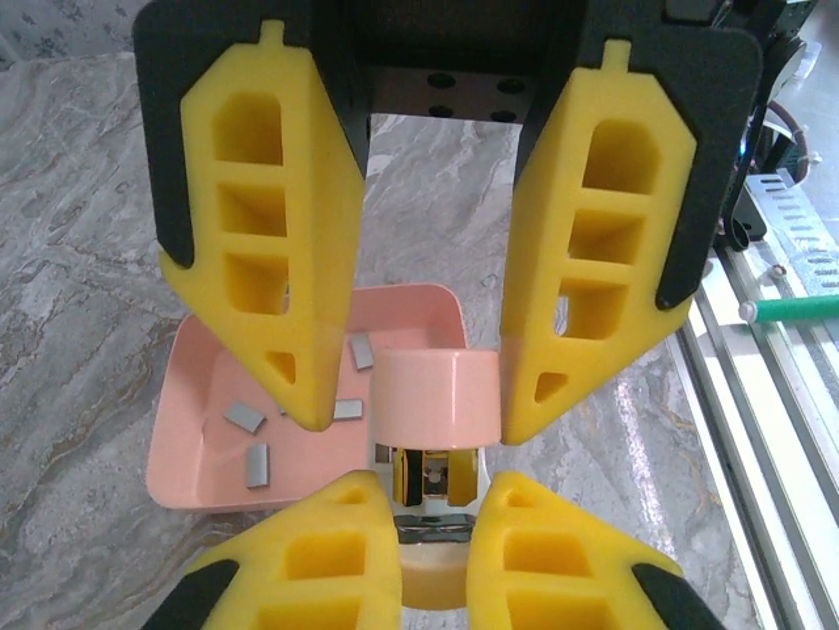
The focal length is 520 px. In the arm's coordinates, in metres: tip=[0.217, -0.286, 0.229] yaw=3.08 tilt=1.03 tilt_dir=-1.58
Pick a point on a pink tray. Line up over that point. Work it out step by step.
Pink tray: pixel (197, 453)
Going straight down, the gripper lands at: (433, 509)
Gap right in the image ≈ -0.166 m
Gap up in the image ≈ 0.084 m
Image right, in the arm's axes = (cos(yaw), sin(yaw)) = (cos(3.08), sin(3.08)) = (-0.998, 0.062)
Image up, in the arm's axes = (-sin(yaw), cos(yaw)) = (-0.062, -0.998)
Move = gap right × image right + gap up × image up = -0.166 × (-0.998, 0.062) + 0.084 × (-0.062, -0.998) = (0.160, -0.094) m
New position = tip + move = (0.217, -0.286) + (0.160, -0.094) = (0.377, -0.380) m
Distance to move = √(0.160² + (-0.094)²) = 0.186 m
Already lined up (within 0.02 m)? 0.186 ≥ 0.02, so no
